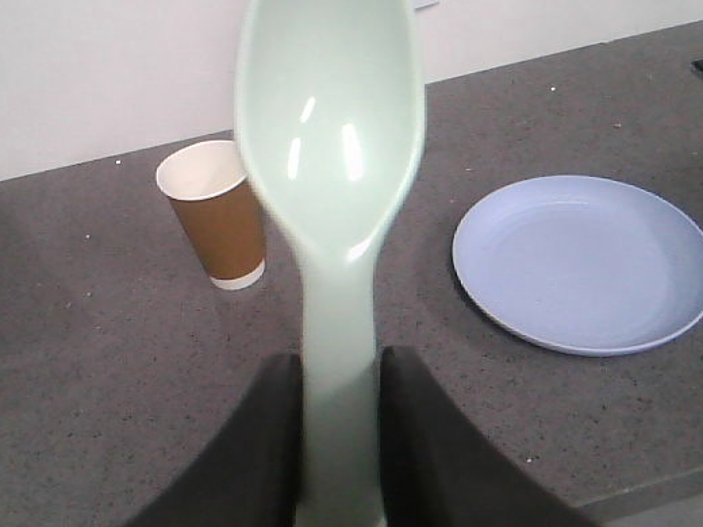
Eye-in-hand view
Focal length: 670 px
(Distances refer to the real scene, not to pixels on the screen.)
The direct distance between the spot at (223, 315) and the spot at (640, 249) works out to 16 inches.
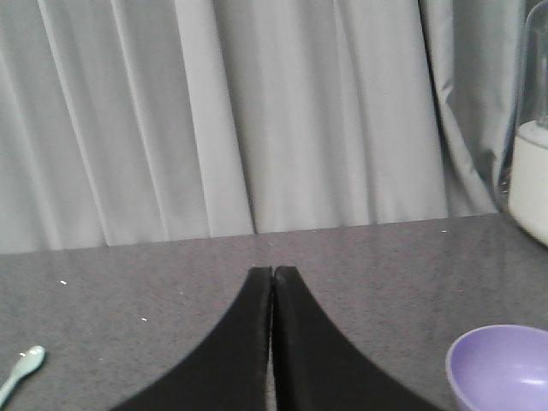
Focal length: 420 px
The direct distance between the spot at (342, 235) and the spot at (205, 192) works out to 11 inches.
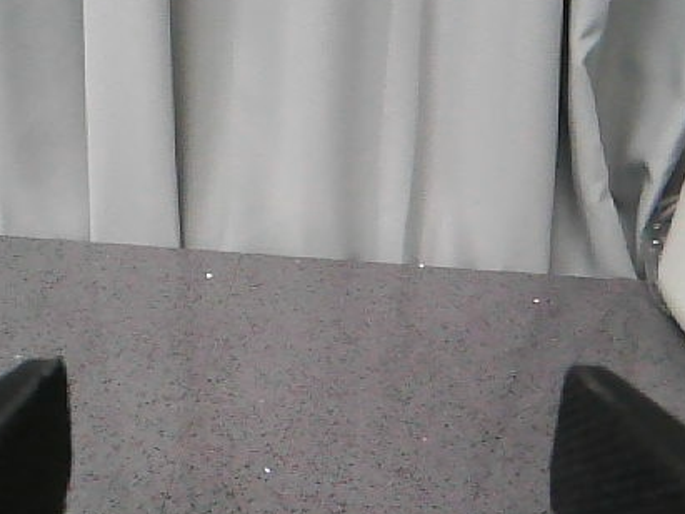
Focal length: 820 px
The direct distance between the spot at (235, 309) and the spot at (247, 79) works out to 9 inches.
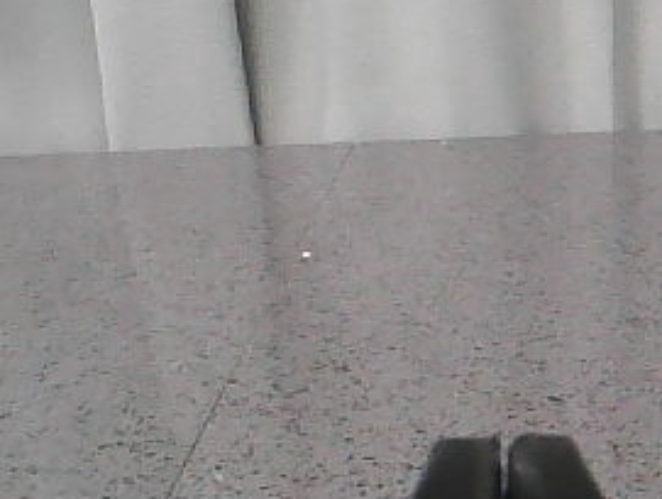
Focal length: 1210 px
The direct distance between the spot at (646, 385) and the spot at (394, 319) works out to 5 inches.
